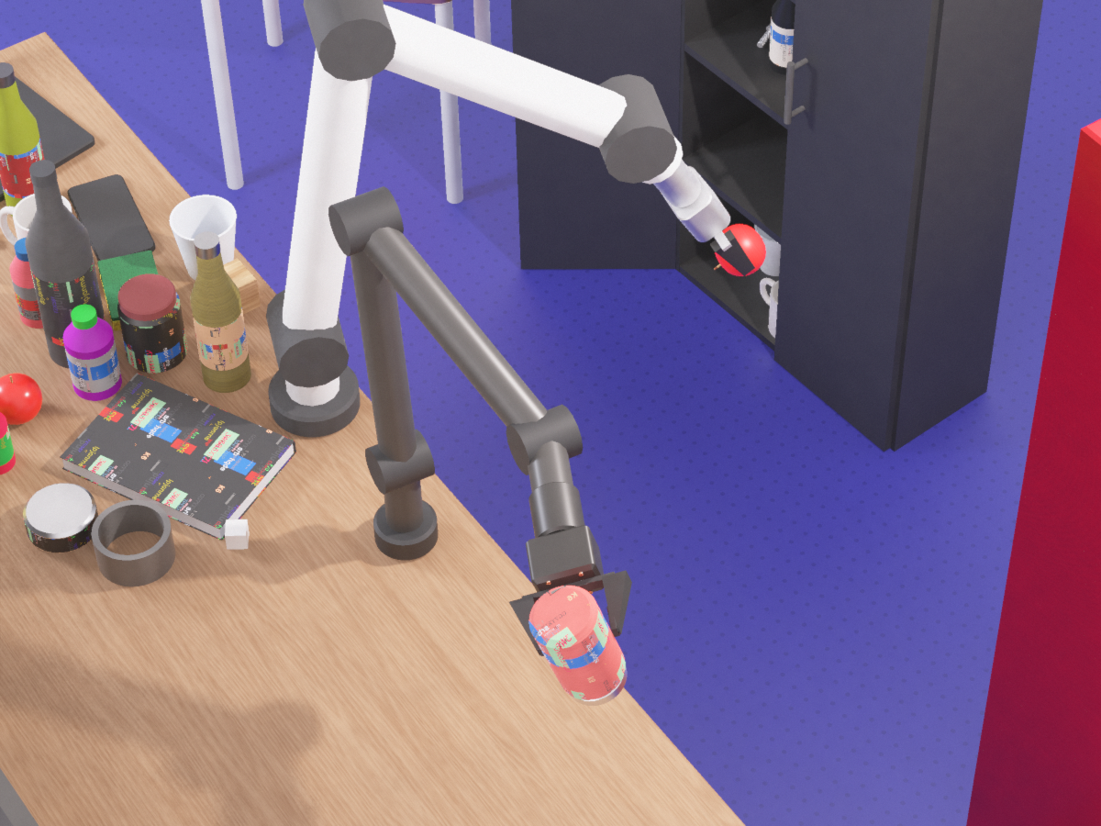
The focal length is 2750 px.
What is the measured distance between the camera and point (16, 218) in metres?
3.462

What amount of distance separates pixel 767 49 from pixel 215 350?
4.015 feet

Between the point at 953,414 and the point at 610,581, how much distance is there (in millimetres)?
1696

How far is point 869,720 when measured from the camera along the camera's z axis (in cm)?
393.2

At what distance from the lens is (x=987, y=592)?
4.087m

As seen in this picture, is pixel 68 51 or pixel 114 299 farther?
pixel 68 51

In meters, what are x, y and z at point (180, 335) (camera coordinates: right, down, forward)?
(-0.455, -0.095, 3.386)

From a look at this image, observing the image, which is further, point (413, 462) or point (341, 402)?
point (341, 402)

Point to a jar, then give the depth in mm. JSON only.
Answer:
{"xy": [578, 645], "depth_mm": 2657}

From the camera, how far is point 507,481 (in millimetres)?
4252

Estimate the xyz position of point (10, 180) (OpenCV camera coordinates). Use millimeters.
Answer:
(-696, -300, 3548)

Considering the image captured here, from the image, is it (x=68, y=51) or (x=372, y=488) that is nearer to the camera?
(x=372, y=488)

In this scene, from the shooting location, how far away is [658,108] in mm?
3093

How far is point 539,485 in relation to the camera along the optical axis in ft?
9.249

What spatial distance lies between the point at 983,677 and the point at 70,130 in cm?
150.8

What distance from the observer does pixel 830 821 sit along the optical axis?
150.30 inches

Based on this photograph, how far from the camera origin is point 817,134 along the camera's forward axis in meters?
3.992

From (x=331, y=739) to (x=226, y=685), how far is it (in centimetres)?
14.4
